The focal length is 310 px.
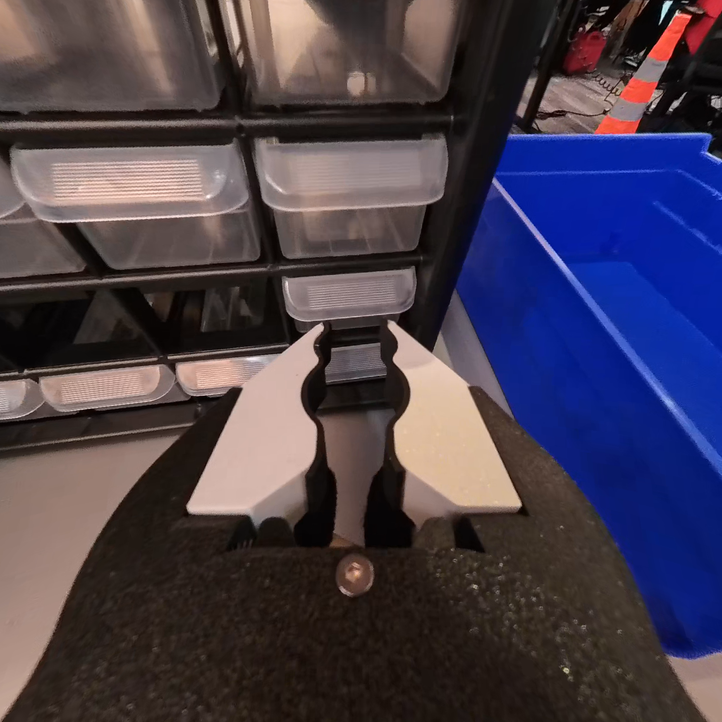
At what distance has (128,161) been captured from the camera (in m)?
0.082

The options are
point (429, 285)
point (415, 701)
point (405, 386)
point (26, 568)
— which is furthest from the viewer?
point (26, 568)

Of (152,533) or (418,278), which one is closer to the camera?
(152,533)

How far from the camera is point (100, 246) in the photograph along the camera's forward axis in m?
0.103

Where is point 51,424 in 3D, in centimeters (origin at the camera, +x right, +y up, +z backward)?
(-17.3, -3.5, -17.4)

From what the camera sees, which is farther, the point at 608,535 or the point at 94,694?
the point at 608,535

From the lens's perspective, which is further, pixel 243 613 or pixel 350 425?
pixel 350 425

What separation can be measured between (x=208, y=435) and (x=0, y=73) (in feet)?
0.303

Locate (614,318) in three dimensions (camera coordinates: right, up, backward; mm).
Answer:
(216, 36, -266)

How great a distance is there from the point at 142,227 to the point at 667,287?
393 millimetres

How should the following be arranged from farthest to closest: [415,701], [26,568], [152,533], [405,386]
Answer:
[26,568], [405,386], [152,533], [415,701]

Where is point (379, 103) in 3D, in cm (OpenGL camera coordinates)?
(0.5, 7.1, -8.5)

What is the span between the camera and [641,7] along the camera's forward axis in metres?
3.178

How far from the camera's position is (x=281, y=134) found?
0.279 ft

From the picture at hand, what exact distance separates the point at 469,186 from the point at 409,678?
11.2cm

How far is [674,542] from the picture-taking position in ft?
0.351

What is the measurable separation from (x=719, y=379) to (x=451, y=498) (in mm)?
298

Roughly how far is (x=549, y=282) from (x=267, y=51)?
145mm

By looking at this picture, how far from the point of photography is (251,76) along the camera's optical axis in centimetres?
7.6

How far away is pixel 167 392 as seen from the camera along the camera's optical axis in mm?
172

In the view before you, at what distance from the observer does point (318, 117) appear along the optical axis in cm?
8.3

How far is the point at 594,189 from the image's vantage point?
0.891 ft

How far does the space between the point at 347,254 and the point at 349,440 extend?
0.388 ft
